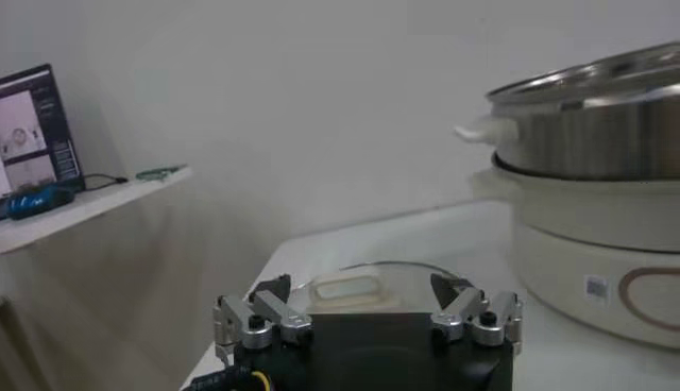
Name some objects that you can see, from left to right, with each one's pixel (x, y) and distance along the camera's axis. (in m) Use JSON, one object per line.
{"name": "white shelf", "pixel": [14, 235], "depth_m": 0.368}
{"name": "white electric cooker", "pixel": [587, 157], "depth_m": 0.262}
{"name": "stainless steel steamer pot", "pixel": [617, 117], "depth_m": 0.238}

